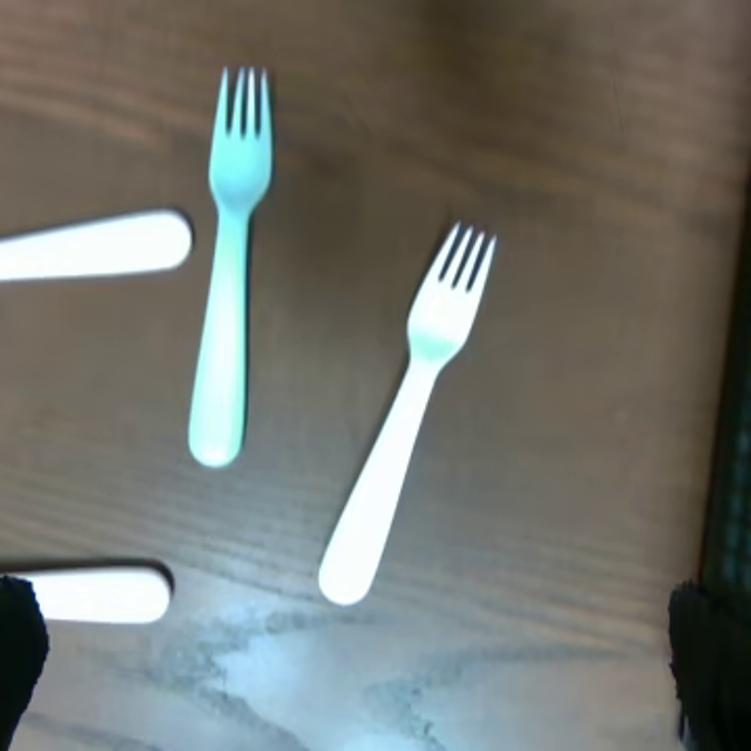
**From the tips of the fingers, how far forward along the approach axis is the fork at pixel [449, 299]? Report lengths in mm. Tell me briefly.**
197 mm or so.

**Can you confirm the fork at pixel [449, 299] lies to the right of the end effector?**
yes

